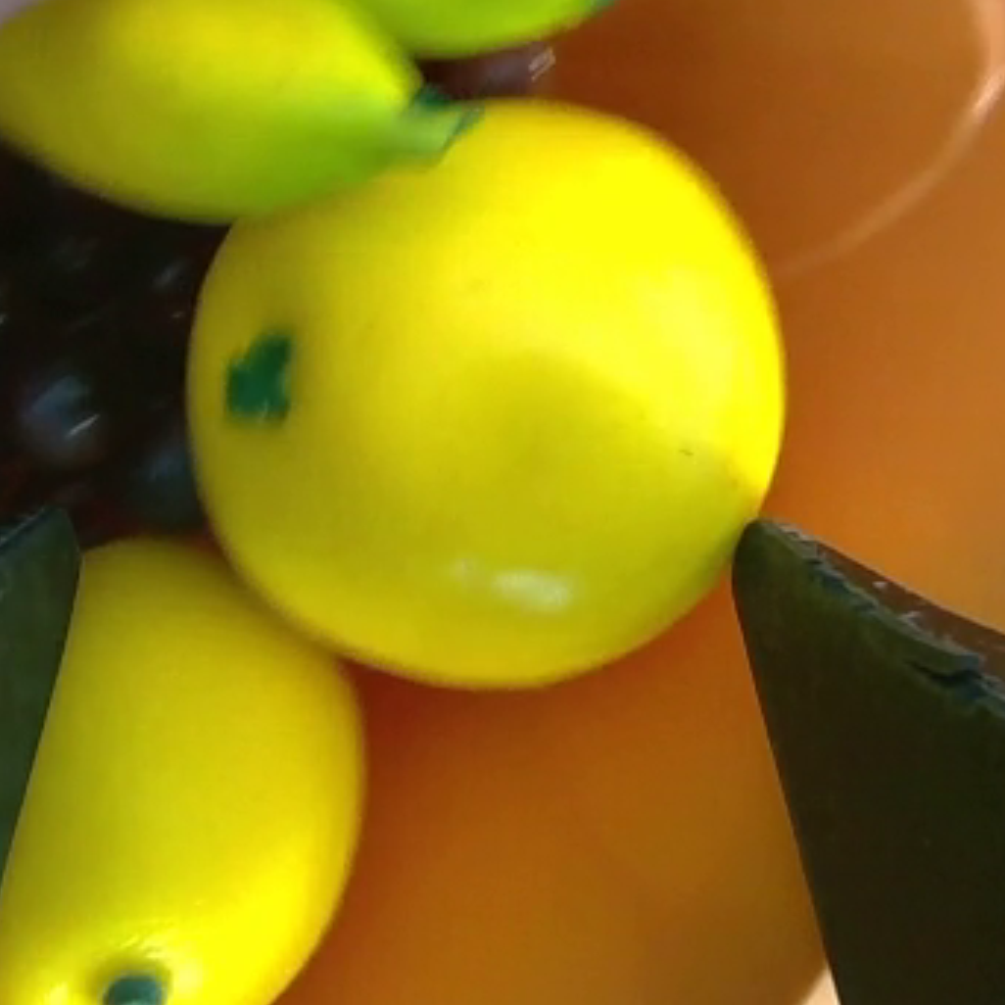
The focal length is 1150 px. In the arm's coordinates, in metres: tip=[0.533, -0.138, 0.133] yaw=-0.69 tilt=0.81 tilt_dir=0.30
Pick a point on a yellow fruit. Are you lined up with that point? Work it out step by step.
Yellow fruit: at (483, 380)
Where the gripper would land if it went straight down: (404, 552)
Error right in the image ~ -0.002 m
Error up in the image ~ 0.027 m
Image right, in the arm's axes = (cos(yaw), sin(yaw)) = (cos(-0.69), sin(-0.69)) = (0.771, -0.637)
Image up, in the arm's axes = (-sin(yaw), cos(yaw)) = (0.637, 0.771)
Move = error right * image right + error up * image up = -0.002 * (0.771, -0.637) + 0.027 * (0.637, 0.771) = (0.016, 0.022) m
New position = tip + move = (0.533, -0.138) + (0.016, 0.022) = (0.549, -0.116) m
Length of the move = sqrt(0.016**2 + 0.022**2) = 0.027 m
Lined up (within 0.02 m)? 0.027 >= 0.02, so no
